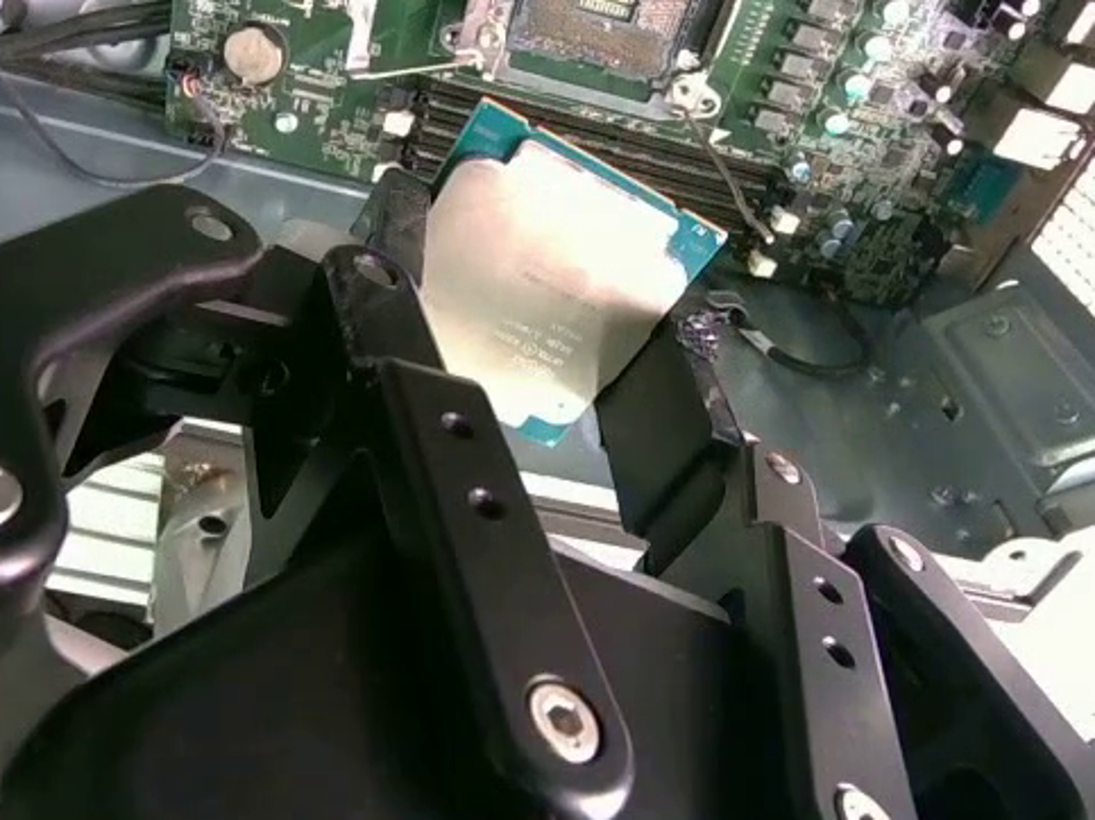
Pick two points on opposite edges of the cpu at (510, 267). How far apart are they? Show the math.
Physical span ≈ 4.0 cm
Edge pixels: (426, 219), (642, 343)
Span in pixels = √((642 − 426)² + (343 − 219)²) = 249 px
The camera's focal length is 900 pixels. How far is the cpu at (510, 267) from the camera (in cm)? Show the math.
Depth = focal length × physical span / span in pixels = 900 × 4.0 / 249 = 14.5 cm
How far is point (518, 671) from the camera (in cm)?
6.4
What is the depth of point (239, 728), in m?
0.059
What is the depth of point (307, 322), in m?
0.109
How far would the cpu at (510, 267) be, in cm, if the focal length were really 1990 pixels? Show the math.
Depth = focal length × physical span / span in pixels = 1990 × 4.0 / 249 = 32.0 cm
